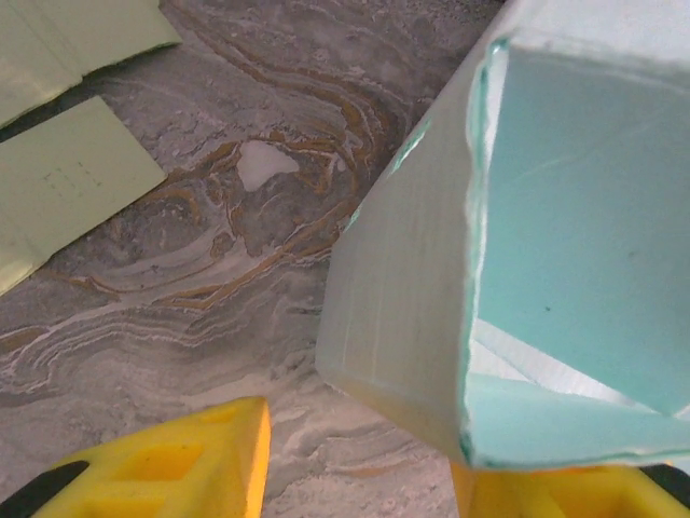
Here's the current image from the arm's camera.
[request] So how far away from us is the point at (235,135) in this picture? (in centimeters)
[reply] ~15.3 cm.
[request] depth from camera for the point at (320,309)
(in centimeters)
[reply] ~14.8 cm.
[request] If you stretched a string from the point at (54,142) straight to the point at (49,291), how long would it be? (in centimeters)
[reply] ~4.7 cm.
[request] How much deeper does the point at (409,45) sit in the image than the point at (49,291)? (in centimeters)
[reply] ~5.4 cm.
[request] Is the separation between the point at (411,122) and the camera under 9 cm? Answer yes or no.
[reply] No.
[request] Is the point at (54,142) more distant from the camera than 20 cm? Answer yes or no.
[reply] No.
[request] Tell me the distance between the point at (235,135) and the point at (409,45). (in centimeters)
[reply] ~8.7 cm.
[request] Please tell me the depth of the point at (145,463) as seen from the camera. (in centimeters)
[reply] ~6.9 cm.
